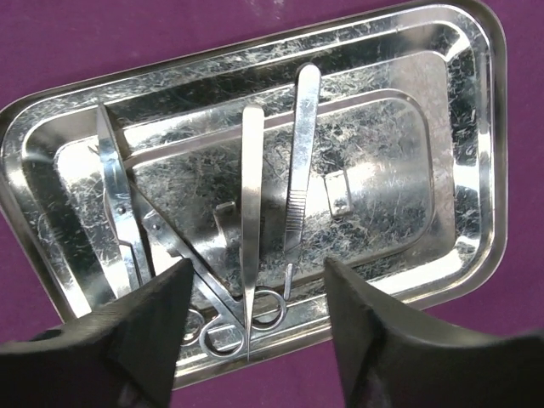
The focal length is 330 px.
real distance the point at [216, 41] to the tray at [476, 127] (cm): 14.5
estimated 3D distance, the point at [88, 106] to the point at [250, 99] (cm): 7.3
lens-to-tray at [476, 127] distance (cm): 18.1
distance from the point at [463, 158] to the point at [395, 15] (cm): 8.6
range to the point at [250, 99] (cm): 15.8
